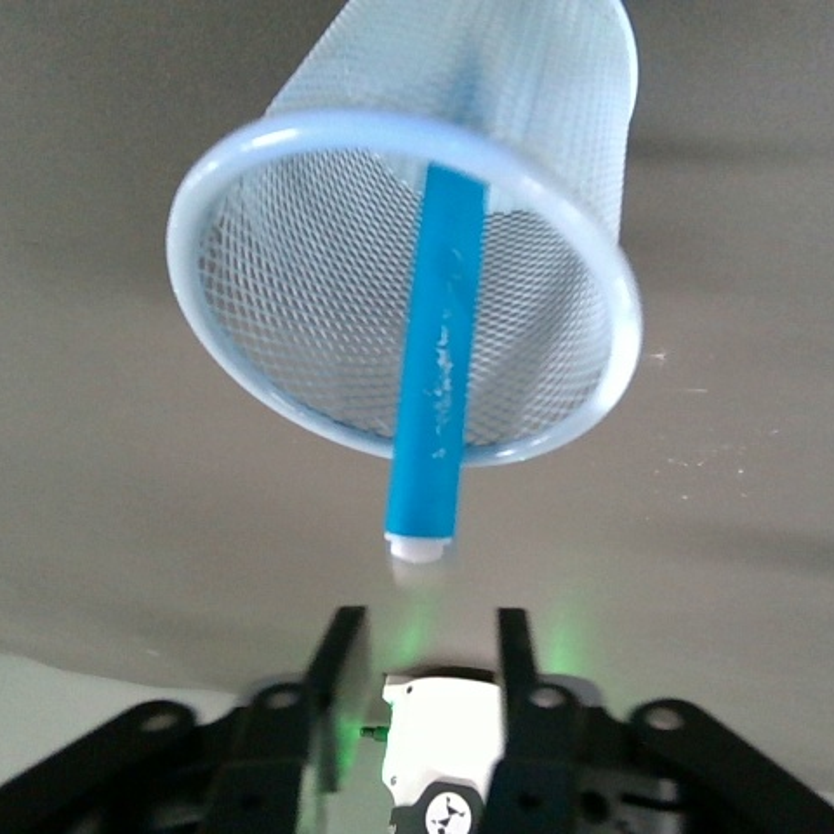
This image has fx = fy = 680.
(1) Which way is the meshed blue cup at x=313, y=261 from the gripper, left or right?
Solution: Easy: left.
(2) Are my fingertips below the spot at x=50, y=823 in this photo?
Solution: Nope.
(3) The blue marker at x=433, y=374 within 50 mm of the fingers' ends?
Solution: nope
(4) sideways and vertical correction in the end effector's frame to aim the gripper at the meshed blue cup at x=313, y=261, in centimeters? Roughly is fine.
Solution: Go 2 cm to the left and 10 cm up.
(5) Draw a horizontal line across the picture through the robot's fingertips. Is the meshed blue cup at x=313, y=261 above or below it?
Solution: In the picture, the meshed blue cup at x=313, y=261 is above the robot's fingertips.
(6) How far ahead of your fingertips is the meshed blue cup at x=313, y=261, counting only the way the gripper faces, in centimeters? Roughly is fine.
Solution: Around 1 cm to go.
